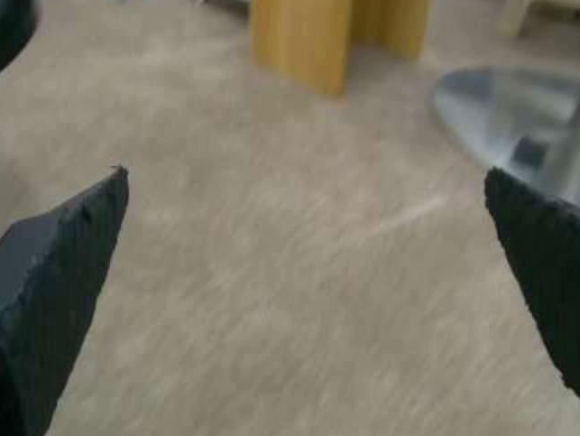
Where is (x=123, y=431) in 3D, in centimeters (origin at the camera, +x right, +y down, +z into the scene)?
(-13.2, 12.6, 34.7)

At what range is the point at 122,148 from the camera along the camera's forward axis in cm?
63.8

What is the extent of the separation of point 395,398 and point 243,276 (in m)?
0.180

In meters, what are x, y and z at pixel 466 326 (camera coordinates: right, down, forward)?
(0.179, 0.082, 0.454)

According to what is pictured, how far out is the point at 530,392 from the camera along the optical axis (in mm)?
406

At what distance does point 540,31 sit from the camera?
1.288 metres

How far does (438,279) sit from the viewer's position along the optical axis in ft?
1.640

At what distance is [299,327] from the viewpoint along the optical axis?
1.427 feet

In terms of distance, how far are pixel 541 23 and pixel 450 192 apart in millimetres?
985

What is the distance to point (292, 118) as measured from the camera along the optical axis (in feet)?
2.468

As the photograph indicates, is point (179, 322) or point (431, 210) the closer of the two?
point (179, 322)

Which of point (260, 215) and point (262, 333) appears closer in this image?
point (262, 333)

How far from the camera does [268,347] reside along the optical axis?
0.415 m

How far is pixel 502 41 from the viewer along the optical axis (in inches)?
46.22

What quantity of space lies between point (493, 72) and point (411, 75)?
185 millimetres

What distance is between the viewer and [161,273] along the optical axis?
469 millimetres

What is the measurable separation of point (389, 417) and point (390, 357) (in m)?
0.052

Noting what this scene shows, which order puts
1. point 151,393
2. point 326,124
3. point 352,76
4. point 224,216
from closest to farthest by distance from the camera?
point 151,393
point 224,216
point 326,124
point 352,76

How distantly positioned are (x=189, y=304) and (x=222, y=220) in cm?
11.7

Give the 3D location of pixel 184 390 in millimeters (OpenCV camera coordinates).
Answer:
(-91, 110, 378)

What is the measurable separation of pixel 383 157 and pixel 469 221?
15.5cm

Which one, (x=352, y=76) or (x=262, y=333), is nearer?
(x=262, y=333)

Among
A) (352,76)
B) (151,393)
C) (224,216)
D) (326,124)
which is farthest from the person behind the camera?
(352,76)
